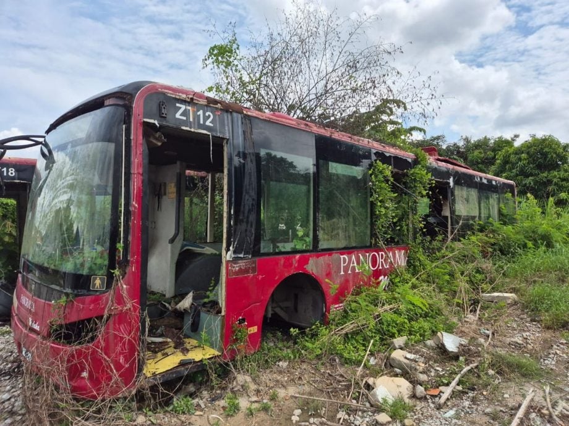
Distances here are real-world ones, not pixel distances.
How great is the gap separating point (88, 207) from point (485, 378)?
12.7 feet

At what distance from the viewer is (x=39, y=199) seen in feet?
11.3

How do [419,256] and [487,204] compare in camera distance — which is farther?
[487,204]

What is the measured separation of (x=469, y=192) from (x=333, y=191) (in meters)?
5.14

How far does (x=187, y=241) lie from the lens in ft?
16.5

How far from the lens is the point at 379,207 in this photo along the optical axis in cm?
517

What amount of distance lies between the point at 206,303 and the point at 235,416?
1.18m

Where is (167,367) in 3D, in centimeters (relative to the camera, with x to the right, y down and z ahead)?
(-99, 132, 313)

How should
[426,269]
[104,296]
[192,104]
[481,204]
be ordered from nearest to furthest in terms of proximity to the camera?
1. [104,296]
2. [192,104]
3. [426,269]
4. [481,204]

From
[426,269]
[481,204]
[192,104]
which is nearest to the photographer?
[192,104]

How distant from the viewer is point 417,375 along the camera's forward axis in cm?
354

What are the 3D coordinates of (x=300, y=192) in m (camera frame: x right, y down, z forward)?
(0.18, -0.23, 4.13)

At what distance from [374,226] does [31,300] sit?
4027 millimetres

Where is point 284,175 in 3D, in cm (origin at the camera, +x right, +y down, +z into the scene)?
(0, -41, 397)

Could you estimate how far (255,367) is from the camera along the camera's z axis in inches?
142

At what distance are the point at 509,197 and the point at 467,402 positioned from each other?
877 cm

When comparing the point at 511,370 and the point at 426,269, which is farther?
the point at 426,269

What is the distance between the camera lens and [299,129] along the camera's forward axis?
166 inches

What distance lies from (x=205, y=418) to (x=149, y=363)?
0.66m

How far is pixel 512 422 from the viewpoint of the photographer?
2850mm

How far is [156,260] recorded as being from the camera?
195 inches

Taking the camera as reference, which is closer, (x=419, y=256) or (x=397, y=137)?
(x=419, y=256)

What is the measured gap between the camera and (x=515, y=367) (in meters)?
3.77
